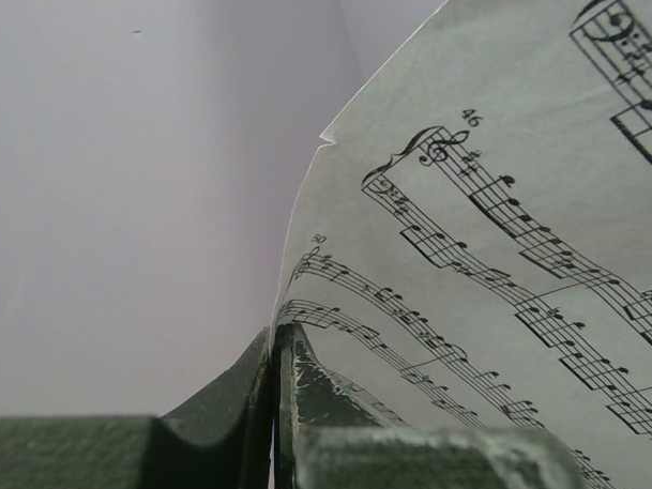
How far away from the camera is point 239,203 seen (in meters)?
0.440

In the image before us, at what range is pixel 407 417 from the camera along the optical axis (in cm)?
17.5

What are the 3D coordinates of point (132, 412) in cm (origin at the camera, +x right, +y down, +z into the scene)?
(-14.9, 12.9, 34.3)

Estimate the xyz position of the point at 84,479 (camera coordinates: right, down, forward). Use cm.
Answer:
(-1.7, 1.6, 3.0)

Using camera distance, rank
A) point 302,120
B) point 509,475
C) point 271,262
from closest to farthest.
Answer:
point 509,475 < point 271,262 < point 302,120

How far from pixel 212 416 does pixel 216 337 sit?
34.9cm

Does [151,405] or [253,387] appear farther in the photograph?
[151,405]

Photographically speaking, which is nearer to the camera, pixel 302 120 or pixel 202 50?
pixel 202 50

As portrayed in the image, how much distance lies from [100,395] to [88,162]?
0.174 metres

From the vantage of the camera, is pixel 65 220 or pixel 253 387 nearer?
pixel 253 387

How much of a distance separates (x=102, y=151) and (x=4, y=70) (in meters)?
0.081

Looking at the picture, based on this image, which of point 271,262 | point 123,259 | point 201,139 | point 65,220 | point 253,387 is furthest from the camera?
point 271,262

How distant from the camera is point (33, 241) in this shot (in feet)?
1.007

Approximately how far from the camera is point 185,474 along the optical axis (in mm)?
42

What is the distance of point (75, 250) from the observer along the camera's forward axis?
0.324 m

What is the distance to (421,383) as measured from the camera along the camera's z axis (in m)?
0.168

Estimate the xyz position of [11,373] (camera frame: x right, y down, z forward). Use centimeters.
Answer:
(-20.4, 8.4, 28.5)

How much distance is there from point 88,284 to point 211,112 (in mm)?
195

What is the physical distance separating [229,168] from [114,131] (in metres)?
0.111

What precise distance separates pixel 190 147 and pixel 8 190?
15.1 centimetres

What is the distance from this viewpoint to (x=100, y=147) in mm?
350

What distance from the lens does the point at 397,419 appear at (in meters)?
0.174

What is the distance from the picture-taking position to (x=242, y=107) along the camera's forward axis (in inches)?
18.02
